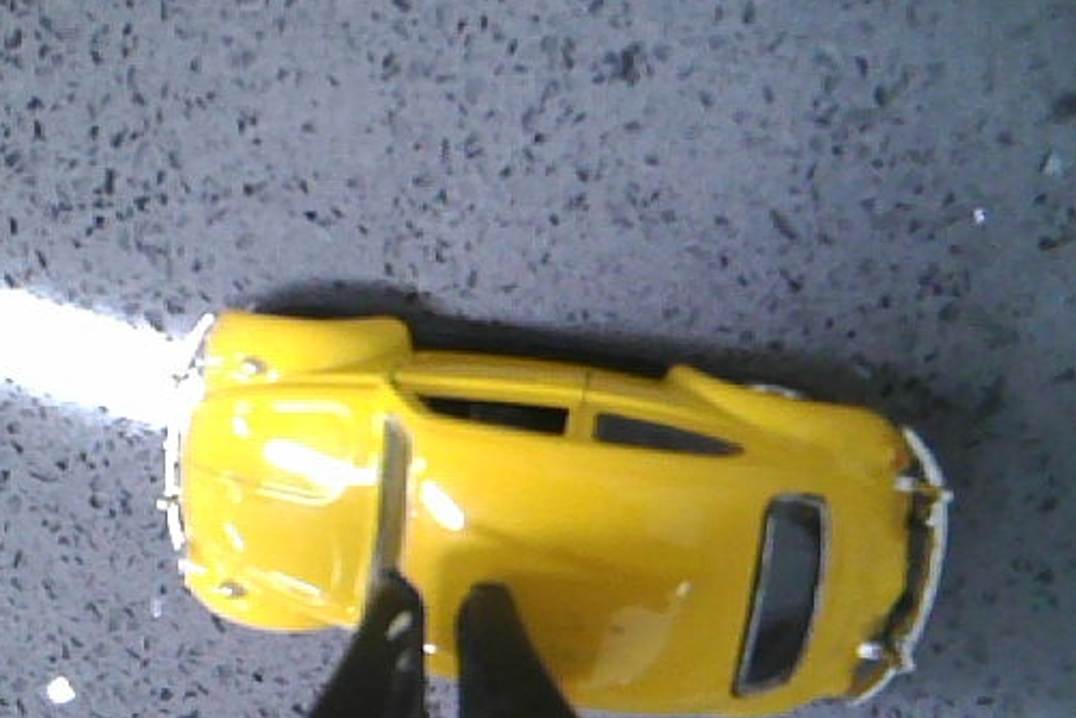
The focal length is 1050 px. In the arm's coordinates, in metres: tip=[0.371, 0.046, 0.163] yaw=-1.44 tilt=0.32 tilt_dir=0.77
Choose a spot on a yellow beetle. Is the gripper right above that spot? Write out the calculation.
Yellow beetle: at (707, 544)
Going straight down, the gripper lands at: (493, 539)
Gap right in the picture ≈ 0.031 m
Gap up in the picture ≈ 0.009 m
Picture right, in the arm's axes = (cos(yaw), sin(yaw)) = (cos(-1.44), sin(-1.44)) = (0.130, -0.991)
Picture up, in the arm's axes = (-sin(yaw), cos(yaw)) = (0.991, 0.130)
Move = gap right × picture right + gap up × picture up = 0.031 × (0.130, -0.991) + 0.009 × (0.991, 0.130) = (0.013, -0.030) m
Goal = tip + move = (0.371, 0.046) + (0.013, -0.030) = (0.384, 0.016) m
Distance to move = √(0.013² + (-0.030)²) = 0.033 m
Lined up (within 0.02 m)? 0.033 ≥ 0.02, so no
